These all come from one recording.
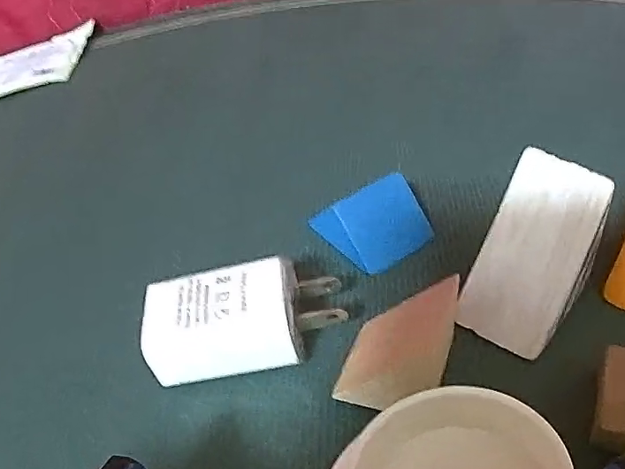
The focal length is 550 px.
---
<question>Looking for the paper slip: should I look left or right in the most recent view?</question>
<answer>Left.</answer>
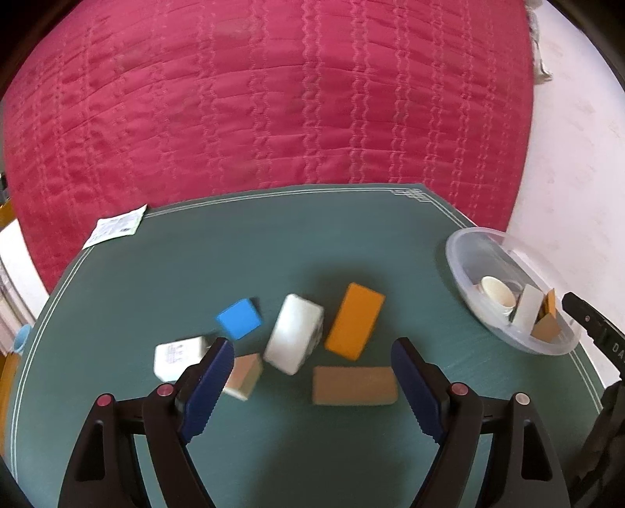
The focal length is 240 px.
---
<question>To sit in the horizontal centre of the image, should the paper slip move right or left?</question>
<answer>Right.</answer>
